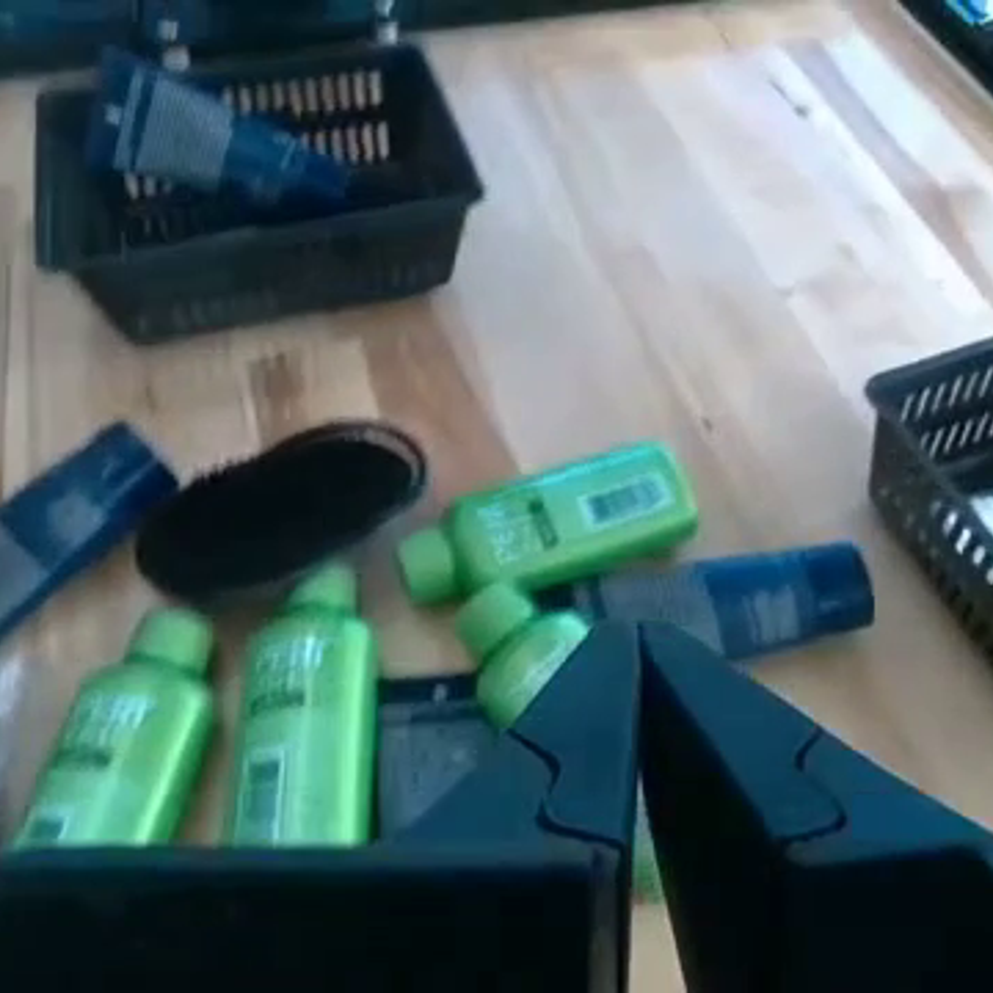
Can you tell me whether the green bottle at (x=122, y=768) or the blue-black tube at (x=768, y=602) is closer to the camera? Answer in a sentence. Looking at the green bottle at (x=122, y=768) and the blue-black tube at (x=768, y=602), the camera sits closer to the green bottle.
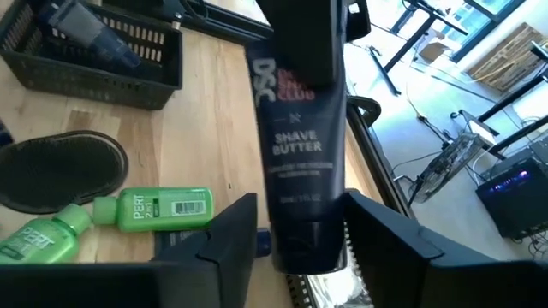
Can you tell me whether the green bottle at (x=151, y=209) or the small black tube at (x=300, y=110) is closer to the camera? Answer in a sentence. Looking at the green bottle at (x=151, y=209) and the small black tube at (x=300, y=110), the camera sits closer to the small black tube.
